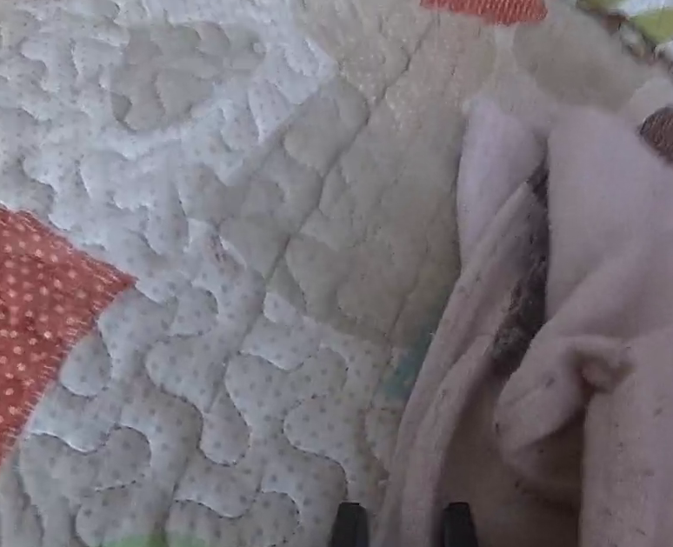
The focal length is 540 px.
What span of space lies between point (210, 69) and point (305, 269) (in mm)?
97

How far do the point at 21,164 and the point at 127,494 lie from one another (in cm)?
11.9

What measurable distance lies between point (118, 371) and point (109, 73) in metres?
0.124

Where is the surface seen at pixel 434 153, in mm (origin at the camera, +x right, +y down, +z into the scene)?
(39, -51, 220)

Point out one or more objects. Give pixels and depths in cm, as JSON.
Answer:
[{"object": "quilt", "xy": [85, 163], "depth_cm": 17.1}]

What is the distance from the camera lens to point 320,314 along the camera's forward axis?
171 millimetres

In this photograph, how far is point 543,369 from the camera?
5.29 inches

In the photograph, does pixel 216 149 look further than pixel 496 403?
Yes

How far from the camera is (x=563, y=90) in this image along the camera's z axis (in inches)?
10.60

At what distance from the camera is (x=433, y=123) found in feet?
0.747

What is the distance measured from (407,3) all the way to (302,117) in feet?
0.382

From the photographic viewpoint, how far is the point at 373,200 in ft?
0.652

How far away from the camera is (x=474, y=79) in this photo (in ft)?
0.822

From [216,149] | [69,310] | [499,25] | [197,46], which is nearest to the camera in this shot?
[69,310]

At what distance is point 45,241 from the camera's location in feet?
0.509

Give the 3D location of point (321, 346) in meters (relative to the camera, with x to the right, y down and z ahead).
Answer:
(-0.005, 0.022, 0.165)

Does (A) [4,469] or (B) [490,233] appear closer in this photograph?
(A) [4,469]

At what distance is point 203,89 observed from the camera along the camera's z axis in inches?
7.78
